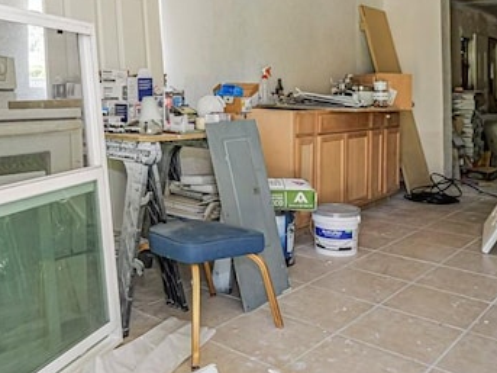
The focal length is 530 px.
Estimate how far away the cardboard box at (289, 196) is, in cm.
322.5
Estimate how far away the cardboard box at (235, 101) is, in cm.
356.7
